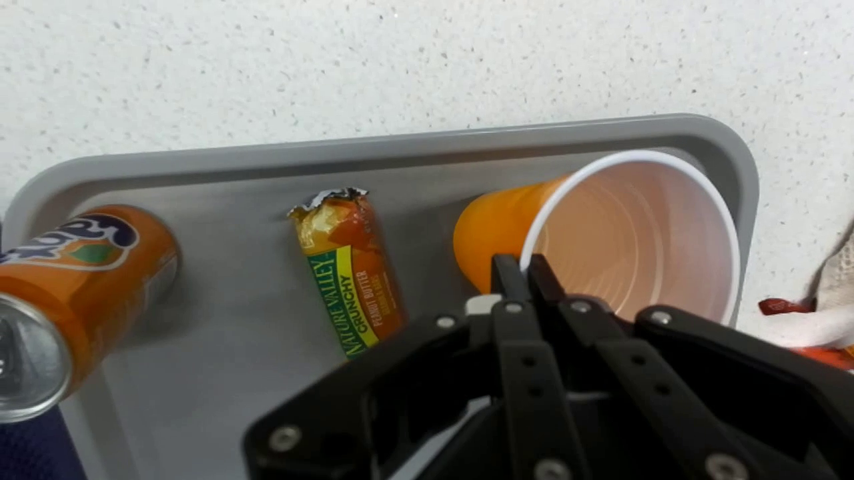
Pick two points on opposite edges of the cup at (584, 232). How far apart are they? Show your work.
Real span ≈ 13.2 cm
Edge pixels: (455, 227), (736, 239)
Span in the image = √((736 − 455)² + (239 − 227)²) = 281 px
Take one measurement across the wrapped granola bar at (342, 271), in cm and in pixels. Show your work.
Real span ≈ 3.9 cm
Edge pixels: (316, 282), (383, 255)
Span in the image = √((383 − 316)² + (282 − 255)²) = 72 px
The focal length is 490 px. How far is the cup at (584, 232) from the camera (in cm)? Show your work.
Distance = focal length × real span / span in the image = 490 × 13.2 / 281 = 23.0 cm
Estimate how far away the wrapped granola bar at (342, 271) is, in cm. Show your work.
Distance = focal length × real span / span in the image = 490 × 3.9 / 72 = 26.5 cm
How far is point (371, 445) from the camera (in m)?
0.09
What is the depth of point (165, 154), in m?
0.25
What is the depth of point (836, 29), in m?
0.27
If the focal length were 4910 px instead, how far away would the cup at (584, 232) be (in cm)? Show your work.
Distance = focal length × real span / span in the image = 4910 × 13.2 / 281 = 230.6 cm
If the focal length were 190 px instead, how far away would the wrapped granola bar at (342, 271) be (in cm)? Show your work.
Distance = focal length × real span / span in the image = 190 × 3.9 / 72 = 10.3 cm
